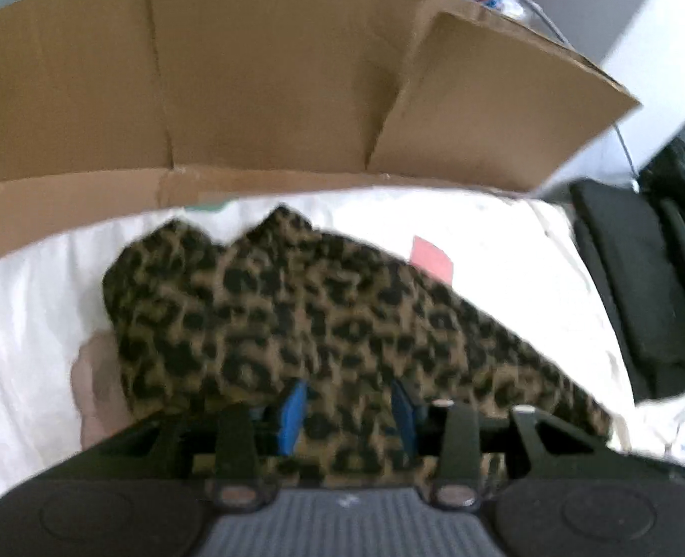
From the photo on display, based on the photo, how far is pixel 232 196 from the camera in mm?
356

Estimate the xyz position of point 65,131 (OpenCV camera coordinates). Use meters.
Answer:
(-0.332, -0.181, 0.325)

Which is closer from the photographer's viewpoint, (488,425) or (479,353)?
(488,425)

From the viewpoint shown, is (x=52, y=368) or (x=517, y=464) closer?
(x=517, y=464)

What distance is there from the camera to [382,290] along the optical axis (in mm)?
283

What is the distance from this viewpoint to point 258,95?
0.34m

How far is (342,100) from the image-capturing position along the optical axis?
0.35 metres

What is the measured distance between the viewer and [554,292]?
0.38 meters

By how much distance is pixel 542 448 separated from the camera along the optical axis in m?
0.07

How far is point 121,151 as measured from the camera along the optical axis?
36.6cm

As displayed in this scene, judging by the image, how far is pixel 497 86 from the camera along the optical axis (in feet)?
1.01

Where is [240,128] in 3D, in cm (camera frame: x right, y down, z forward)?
(-11.2, -16.5, 37.2)

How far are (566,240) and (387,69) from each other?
0.30 metres

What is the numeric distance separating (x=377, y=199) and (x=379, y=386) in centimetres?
20.6

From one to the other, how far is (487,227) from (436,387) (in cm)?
21.9

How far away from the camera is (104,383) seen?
223 mm

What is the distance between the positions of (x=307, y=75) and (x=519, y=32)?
0.695 ft

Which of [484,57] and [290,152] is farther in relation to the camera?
[290,152]

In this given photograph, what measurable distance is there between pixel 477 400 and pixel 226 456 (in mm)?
240

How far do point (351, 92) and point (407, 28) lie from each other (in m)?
0.09

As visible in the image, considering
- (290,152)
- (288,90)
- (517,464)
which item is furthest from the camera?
(290,152)

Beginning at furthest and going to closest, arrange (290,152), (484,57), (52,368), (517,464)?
(290,152) > (484,57) > (52,368) > (517,464)

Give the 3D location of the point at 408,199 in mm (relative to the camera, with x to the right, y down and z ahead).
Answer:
(70, -85, 387)
